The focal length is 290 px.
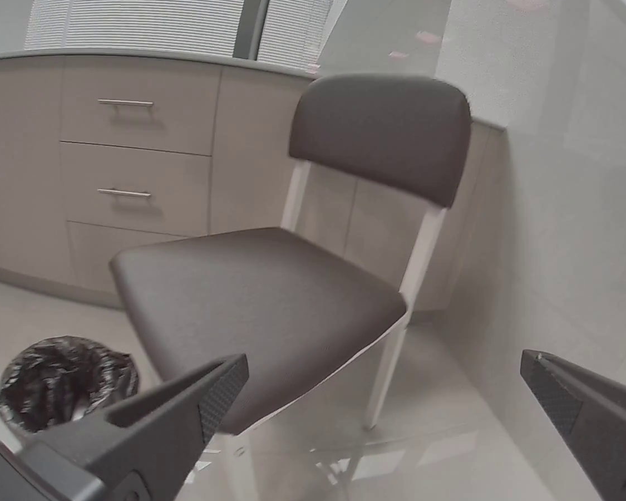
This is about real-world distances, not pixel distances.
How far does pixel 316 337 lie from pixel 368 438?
0.503 m

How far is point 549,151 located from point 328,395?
87.4 cm

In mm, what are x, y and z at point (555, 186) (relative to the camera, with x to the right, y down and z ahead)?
(562, -139, 508)

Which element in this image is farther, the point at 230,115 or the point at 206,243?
the point at 230,115

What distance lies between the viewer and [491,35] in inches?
26.32

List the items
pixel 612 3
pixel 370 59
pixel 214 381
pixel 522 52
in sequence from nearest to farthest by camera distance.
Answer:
pixel 214 381 → pixel 612 3 → pixel 522 52 → pixel 370 59

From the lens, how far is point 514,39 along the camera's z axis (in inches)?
22.56

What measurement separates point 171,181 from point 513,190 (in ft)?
3.005

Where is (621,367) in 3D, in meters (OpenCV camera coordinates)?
(0.568, 0.257, 0.335)

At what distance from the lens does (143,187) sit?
71.3 centimetres

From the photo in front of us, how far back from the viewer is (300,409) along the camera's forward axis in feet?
2.395

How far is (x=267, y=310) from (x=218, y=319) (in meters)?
0.063

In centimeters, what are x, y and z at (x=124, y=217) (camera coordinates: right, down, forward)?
(-52.4, -7.6, 74.5)

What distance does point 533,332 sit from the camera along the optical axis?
0.575m

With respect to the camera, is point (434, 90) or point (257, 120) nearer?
point (434, 90)

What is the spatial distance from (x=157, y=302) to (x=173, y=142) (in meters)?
0.471

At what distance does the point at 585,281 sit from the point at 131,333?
1246 millimetres

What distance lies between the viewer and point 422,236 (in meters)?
0.457

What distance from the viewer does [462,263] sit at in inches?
34.71

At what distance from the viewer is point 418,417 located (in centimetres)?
70.3

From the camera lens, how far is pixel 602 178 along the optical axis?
38.2 centimetres

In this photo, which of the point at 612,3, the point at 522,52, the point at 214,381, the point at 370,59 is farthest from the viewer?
the point at 370,59

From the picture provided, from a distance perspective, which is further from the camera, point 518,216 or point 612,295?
point 518,216
